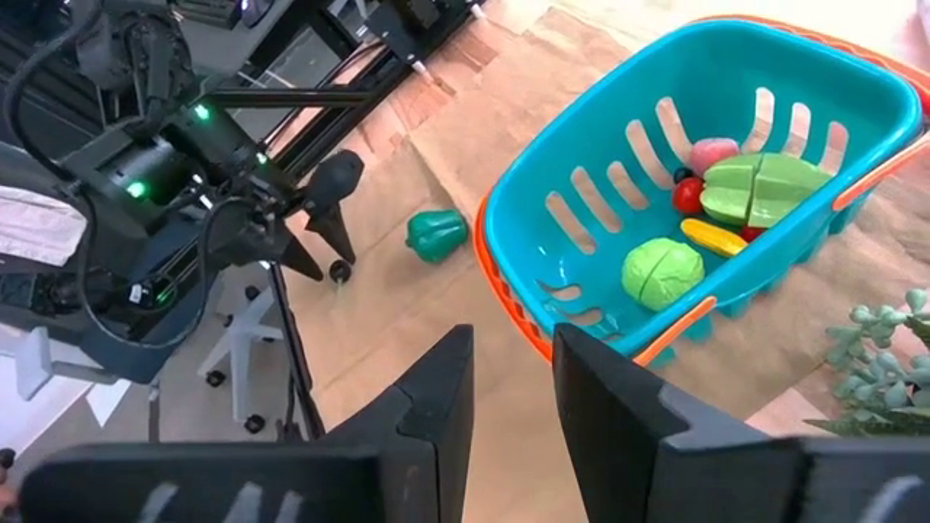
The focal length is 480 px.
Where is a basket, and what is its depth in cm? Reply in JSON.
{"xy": [550, 266], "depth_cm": 37.1}
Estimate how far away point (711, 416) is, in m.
0.065
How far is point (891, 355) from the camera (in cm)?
24.2
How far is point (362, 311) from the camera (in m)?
0.494
